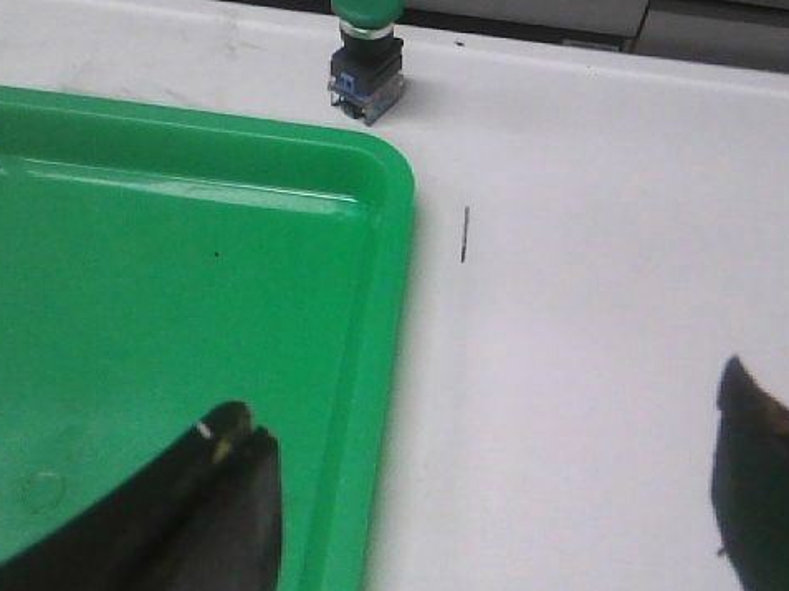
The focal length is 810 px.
[INFO] end effector advance needed to reach the green button: 346 mm.
[INFO] the green button L-R distance from jaws: Left: 62 mm.
[INFO] vertical fingertip jog to the green button in wrist frame: Up: 33 mm.
